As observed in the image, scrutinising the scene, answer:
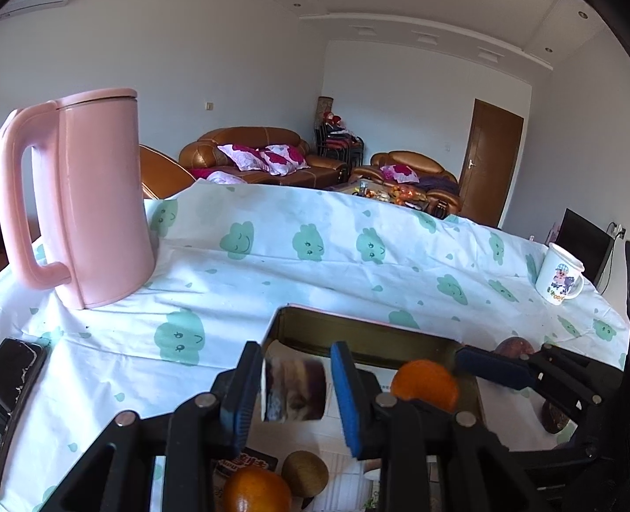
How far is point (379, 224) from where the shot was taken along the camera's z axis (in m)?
0.402

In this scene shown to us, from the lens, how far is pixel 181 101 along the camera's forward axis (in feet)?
6.640

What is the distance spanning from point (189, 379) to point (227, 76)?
123.98 inches

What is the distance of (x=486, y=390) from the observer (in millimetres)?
186

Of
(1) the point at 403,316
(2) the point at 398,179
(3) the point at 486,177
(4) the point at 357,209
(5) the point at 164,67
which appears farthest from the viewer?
(3) the point at 486,177

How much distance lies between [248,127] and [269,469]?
3160 mm

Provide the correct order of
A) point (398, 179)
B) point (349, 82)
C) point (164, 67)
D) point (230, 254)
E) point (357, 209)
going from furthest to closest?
point (349, 82) > point (398, 179) > point (164, 67) > point (357, 209) > point (230, 254)

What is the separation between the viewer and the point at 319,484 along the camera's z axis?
9.9 centimetres

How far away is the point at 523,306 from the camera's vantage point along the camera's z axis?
1.090ft

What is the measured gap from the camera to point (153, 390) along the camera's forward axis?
0.143m

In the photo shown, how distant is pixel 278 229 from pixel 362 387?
11.73 inches

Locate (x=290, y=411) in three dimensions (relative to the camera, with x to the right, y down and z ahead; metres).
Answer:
(-0.010, 0.064, 0.098)

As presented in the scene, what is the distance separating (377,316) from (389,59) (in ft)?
15.724

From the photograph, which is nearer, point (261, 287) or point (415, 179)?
point (261, 287)

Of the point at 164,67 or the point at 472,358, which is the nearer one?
the point at 472,358

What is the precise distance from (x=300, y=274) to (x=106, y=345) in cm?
22.1

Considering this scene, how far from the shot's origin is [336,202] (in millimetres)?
404

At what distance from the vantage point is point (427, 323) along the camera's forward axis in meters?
0.262

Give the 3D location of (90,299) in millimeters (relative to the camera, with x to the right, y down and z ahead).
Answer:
(-224, 38, 196)

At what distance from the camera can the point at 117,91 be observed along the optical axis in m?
0.158

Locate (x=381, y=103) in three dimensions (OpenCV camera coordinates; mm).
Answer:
(1116, -2531, 3828)

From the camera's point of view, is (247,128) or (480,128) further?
(480,128)

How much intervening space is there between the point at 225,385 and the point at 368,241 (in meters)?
0.328
